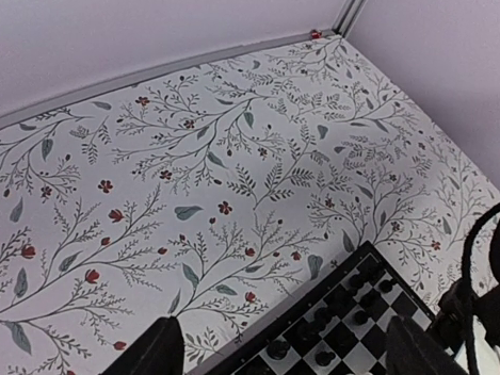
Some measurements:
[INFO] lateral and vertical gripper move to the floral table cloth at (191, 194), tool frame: left by 10.9 cm, down by 13.5 cm
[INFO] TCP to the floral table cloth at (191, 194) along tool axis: 29.0 cm
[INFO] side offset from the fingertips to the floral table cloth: left by 10.9 cm
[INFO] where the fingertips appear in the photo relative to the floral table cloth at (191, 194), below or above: below
